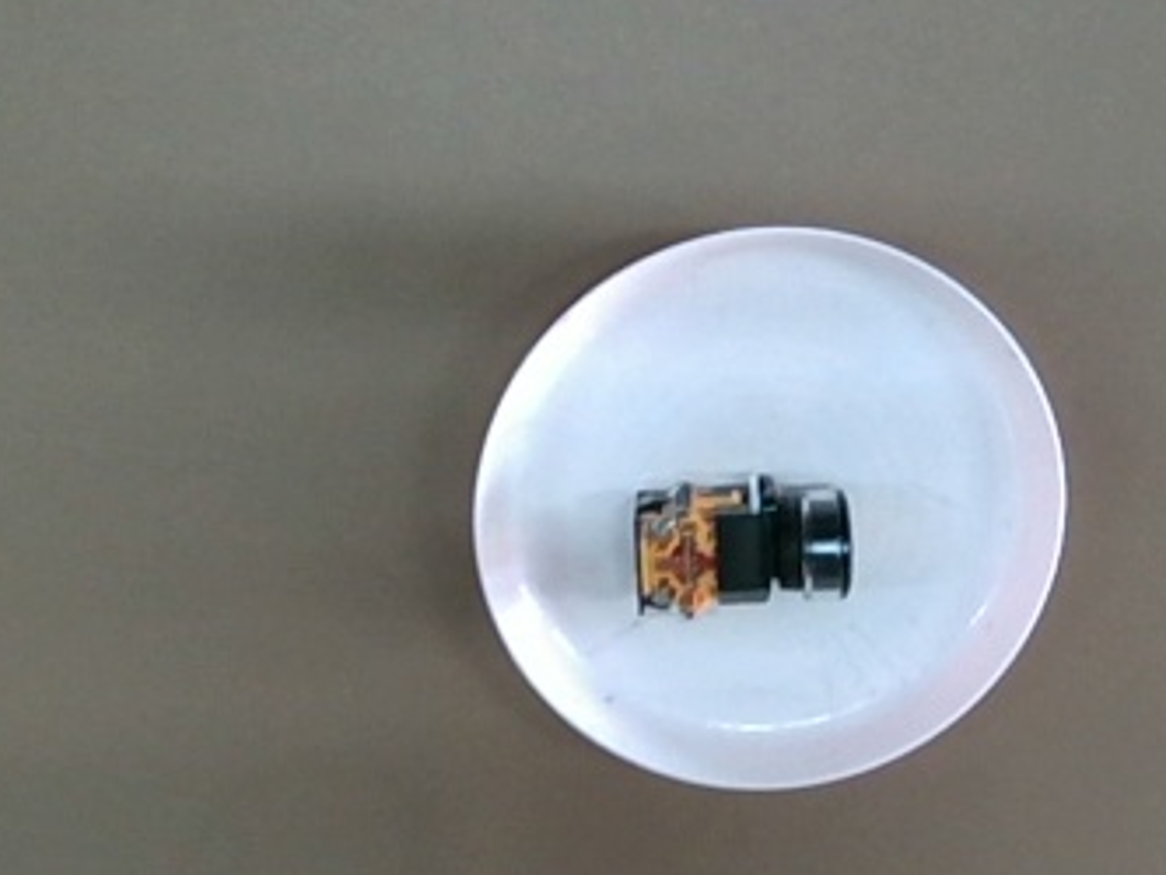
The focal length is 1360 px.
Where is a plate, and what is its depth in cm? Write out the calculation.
Location: (793, 355)
Opposite edges: (477, 509), (1062, 509)
Size in pixels = 1062 - 477 = 585 px
Real size ≈ 18.7 cm
Distance = focal length · real size / size in pixels = 1360 · 18.7 / 585 = 43.5 cm
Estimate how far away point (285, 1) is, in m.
0.383
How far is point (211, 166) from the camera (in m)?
0.396
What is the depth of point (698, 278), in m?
0.409
